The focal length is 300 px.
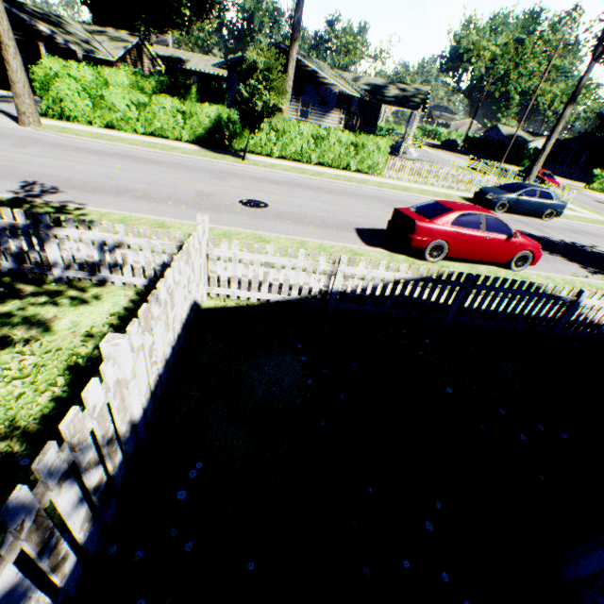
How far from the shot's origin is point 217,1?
3703 centimetres

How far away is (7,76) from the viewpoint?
26188mm

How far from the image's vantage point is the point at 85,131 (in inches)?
640

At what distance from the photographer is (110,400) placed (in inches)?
97.3

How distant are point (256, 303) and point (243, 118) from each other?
13.6m

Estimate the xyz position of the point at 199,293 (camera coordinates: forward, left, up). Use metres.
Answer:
(5.30, 1.80, 0.16)

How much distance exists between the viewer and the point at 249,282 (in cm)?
648

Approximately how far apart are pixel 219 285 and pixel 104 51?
3114 cm

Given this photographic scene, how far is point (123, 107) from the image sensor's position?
1733 centimetres

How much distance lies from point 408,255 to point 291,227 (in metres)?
3.80

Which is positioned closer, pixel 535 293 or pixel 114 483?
pixel 114 483

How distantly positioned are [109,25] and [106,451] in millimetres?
51958

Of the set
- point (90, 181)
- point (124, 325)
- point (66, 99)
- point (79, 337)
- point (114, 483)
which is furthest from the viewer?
point (66, 99)

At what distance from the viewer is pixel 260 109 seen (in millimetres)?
14844

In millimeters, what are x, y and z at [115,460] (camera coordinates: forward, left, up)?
(2629, 1623, -1376)

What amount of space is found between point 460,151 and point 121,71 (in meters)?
58.7

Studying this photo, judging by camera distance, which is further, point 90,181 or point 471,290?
point 90,181

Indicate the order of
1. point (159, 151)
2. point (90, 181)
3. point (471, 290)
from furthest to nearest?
point (159, 151)
point (90, 181)
point (471, 290)

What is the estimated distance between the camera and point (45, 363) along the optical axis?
405cm

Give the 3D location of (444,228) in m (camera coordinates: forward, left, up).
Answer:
(8.60, -4.05, 2.08)

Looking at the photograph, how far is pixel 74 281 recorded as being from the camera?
561 centimetres

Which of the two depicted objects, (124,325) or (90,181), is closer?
(124,325)

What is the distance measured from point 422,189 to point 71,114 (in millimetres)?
20961
